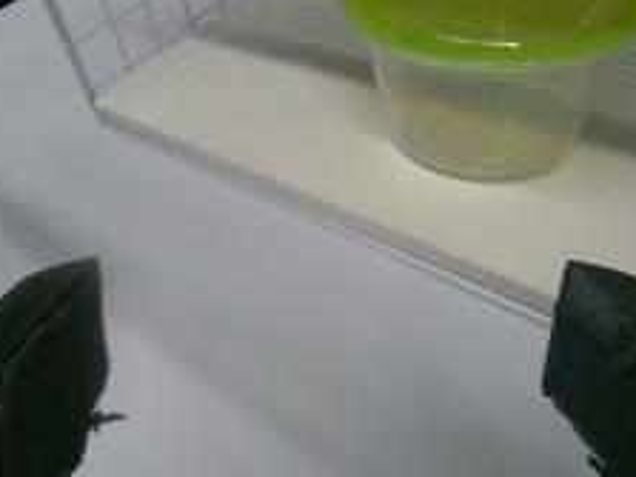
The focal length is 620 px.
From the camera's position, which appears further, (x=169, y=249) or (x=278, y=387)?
(x=169, y=249)

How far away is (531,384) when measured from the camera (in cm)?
19.8

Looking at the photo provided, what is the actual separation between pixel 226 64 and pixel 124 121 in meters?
0.064

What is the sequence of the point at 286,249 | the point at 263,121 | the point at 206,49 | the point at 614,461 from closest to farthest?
the point at 614,461
the point at 286,249
the point at 263,121
the point at 206,49

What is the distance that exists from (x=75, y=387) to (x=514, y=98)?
0.571 feet

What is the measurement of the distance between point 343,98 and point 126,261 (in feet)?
0.415

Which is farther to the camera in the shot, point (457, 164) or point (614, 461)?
point (457, 164)

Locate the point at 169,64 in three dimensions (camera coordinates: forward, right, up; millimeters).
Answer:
(345, -83, 97)

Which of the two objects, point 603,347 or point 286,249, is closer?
point 603,347

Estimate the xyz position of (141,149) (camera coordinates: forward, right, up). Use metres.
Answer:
(0.315, -0.091, 0.045)

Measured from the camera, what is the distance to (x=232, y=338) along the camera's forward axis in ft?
0.731

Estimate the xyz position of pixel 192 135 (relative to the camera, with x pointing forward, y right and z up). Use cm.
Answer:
(29.4, -6.0, 4.9)

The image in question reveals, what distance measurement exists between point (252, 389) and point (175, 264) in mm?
72

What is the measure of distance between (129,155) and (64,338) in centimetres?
25.2

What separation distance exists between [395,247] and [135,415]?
113mm

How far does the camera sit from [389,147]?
26.8 centimetres

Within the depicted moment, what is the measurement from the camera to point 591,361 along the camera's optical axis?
0.088 m

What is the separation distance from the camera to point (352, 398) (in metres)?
0.201

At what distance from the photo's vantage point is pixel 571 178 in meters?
0.241

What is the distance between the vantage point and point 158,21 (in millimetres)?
415

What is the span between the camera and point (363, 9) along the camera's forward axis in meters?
0.224

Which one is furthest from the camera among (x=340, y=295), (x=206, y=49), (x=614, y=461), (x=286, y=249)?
(x=206, y=49)

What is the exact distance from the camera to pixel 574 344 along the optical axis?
0.300 ft
